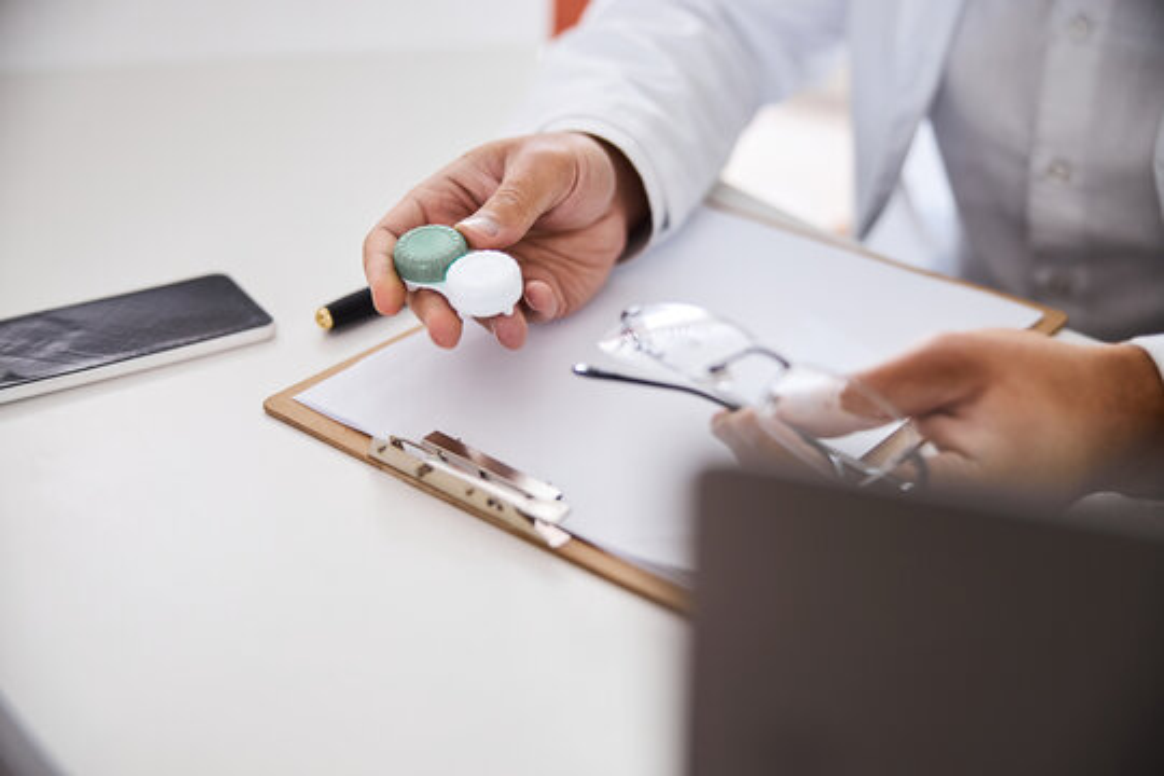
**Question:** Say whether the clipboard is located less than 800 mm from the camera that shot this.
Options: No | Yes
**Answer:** Yes

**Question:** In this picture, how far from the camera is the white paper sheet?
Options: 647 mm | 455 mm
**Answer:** 647 mm

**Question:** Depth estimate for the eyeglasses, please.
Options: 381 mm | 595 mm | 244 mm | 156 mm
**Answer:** 595 mm

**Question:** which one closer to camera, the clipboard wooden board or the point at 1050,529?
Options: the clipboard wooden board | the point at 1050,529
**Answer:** the point at 1050,529

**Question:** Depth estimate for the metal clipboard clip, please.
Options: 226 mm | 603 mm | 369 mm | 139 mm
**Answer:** 603 mm

